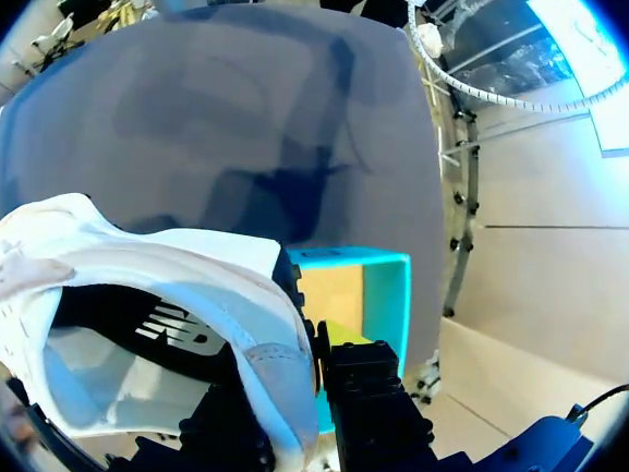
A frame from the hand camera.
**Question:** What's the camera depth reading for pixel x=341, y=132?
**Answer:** around 0.421 meters

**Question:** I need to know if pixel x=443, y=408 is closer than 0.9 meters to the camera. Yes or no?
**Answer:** no

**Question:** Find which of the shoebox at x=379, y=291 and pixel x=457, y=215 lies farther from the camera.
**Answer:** pixel x=457, y=215

